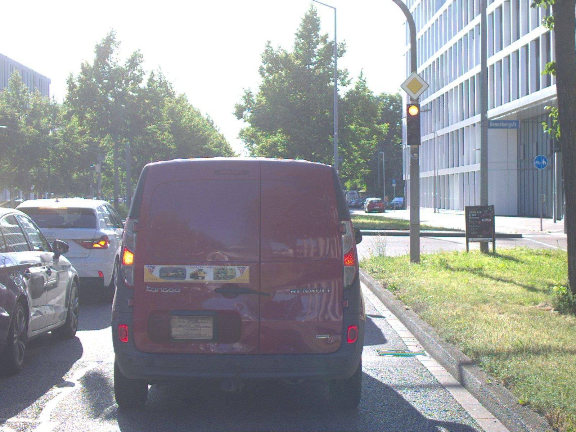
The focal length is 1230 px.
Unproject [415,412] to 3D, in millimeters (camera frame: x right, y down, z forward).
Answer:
(926, 1423, 8988)

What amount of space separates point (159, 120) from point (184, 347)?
61653 mm

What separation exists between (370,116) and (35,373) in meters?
57.6

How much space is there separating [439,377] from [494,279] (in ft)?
30.9

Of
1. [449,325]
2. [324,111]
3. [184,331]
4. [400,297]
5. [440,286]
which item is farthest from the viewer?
[324,111]

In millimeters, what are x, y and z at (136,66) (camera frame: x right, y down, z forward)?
(-8401, -8287, 68603)

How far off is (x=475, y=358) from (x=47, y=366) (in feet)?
12.5

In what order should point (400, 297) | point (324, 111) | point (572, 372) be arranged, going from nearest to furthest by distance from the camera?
point (572, 372) → point (400, 297) → point (324, 111)

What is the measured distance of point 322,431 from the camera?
8.08 m

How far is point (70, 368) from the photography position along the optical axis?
10.9 m

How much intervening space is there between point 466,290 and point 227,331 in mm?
9730

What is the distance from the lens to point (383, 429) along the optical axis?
27.0ft

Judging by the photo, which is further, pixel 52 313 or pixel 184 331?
pixel 52 313

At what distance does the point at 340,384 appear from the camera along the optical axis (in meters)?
8.31

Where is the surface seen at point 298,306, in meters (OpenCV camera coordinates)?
(0.07, 0.60, 8.23)

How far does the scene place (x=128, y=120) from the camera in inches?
2704

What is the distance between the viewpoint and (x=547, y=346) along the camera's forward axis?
11.1m

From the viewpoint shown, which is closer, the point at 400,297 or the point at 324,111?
the point at 400,297

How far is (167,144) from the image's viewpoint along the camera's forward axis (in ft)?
255

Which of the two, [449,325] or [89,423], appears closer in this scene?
[89,423]

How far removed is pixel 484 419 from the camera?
28.2 feet

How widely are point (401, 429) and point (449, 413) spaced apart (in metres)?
0.73

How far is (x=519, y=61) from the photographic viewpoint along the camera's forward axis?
76319mm
